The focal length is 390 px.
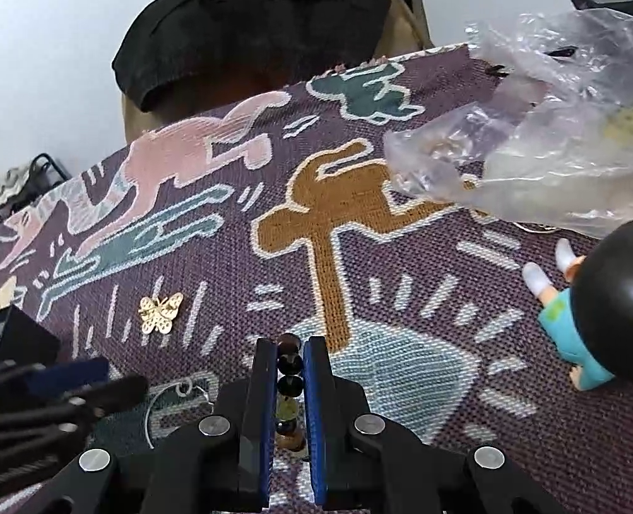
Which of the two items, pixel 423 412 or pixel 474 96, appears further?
pixel 474 96

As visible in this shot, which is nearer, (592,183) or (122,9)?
(592,183)

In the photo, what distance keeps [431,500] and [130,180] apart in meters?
0.44

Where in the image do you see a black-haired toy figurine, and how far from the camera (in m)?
(615, 309), 0.110 m

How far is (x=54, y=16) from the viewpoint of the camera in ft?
3.66

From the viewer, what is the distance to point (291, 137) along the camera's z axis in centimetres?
36.7

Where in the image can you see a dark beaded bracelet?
(289, 385)

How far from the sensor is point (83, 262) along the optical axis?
1.134ft

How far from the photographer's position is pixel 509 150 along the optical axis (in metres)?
0.17

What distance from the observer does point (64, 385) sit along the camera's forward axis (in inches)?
7.50

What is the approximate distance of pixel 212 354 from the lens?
234 mm

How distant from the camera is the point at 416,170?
22.6cm

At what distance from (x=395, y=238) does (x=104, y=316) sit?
0.780ft

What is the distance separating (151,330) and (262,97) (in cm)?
27.4

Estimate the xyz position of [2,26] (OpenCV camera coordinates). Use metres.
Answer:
(-1.345, -1.012, 1.044)

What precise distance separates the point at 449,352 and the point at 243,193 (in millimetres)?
219

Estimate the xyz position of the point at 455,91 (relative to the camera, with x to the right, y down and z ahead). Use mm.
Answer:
(137, -158, 334)

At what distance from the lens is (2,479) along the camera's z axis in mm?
94
